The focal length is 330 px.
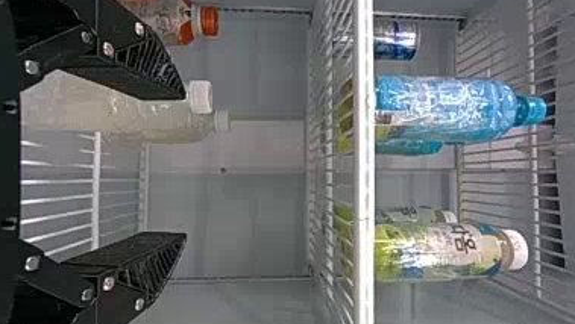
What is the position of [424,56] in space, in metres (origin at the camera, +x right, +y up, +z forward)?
(0.257, 0.199, 0.611)

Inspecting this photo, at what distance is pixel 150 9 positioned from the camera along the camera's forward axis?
0.424 meters

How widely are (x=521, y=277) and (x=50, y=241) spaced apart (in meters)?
0.632

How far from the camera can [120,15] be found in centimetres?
13.3

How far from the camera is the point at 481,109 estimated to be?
308mm

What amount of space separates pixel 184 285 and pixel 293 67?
415mm

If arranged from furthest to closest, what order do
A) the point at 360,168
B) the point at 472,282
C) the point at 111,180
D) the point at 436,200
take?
the point at 436,200 > the point at 472,282 > the point at 111,180 > the point at 360,168

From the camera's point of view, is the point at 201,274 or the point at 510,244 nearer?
the point at 510,244

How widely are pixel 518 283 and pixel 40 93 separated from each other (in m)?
0.637

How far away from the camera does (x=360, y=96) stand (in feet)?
0.821

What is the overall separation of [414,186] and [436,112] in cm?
34.0

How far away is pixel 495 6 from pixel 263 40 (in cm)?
39.2

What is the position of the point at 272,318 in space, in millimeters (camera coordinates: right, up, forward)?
(-18, -193, 402)

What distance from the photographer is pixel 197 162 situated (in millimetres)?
579

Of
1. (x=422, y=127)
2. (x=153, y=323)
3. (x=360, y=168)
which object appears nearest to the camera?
(x=360, y=168)

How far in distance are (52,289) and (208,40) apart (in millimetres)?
560

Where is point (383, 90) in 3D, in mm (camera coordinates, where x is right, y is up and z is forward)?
(88, 66, 300)

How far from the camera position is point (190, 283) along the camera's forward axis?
53.3cm

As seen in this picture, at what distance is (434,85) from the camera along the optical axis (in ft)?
1.008

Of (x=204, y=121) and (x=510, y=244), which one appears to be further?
(x=204, y=121)

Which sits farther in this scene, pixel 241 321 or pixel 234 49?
pixel 234 49

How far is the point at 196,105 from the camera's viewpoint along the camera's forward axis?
300 millimetres

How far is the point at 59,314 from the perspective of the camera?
0.369 feet
